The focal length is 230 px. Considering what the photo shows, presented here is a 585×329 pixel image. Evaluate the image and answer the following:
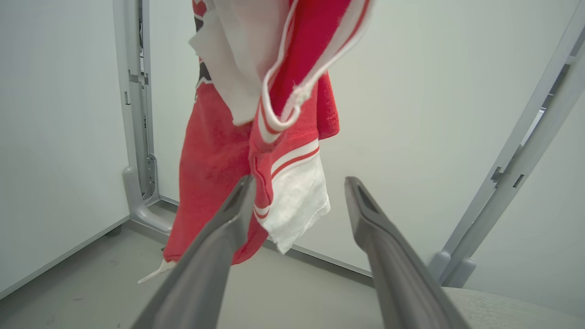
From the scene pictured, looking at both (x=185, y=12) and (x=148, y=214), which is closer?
(x=185, y=12)

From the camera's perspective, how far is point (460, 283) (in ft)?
1.990

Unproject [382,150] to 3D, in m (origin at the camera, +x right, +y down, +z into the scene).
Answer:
(0.230, -0.036, 0.563)

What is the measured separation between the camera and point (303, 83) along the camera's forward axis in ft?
0.290

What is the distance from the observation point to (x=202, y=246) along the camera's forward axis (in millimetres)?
70

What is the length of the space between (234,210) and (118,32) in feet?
2.185

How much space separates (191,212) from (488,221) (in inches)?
27.43

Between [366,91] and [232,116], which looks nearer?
[232,116]

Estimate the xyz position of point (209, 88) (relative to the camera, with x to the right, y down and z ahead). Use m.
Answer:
(-0.052, -0.048, 0.140)

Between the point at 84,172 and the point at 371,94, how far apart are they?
0.721 m

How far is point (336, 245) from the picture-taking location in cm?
69.5

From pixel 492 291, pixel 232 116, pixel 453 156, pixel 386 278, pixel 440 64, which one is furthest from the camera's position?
pixel 492 291

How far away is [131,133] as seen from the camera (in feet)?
2.057

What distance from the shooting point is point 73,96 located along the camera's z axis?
0.464 metres

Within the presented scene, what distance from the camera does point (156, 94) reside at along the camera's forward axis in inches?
26.87

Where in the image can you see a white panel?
[296, 201]

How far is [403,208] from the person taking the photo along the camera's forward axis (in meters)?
0.598

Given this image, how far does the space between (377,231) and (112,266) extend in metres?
0.824
